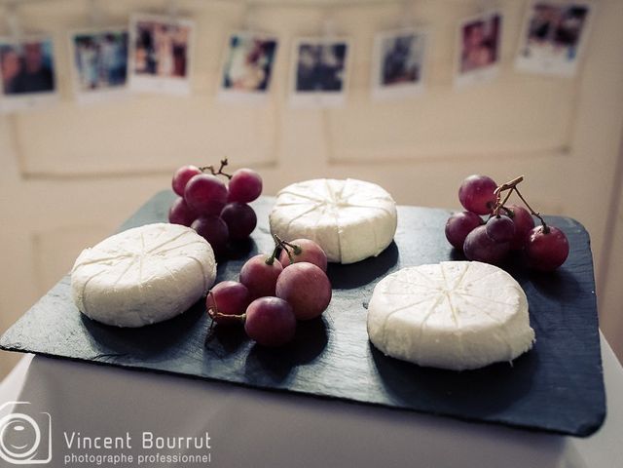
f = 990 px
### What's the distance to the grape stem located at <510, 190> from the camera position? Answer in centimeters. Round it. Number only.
53

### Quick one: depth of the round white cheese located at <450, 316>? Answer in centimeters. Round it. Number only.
47

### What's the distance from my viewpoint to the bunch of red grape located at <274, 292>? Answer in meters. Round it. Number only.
0.50

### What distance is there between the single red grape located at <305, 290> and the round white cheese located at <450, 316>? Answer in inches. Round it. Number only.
3

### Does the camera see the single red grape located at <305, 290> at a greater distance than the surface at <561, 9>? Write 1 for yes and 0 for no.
0

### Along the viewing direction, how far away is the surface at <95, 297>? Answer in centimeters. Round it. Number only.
50

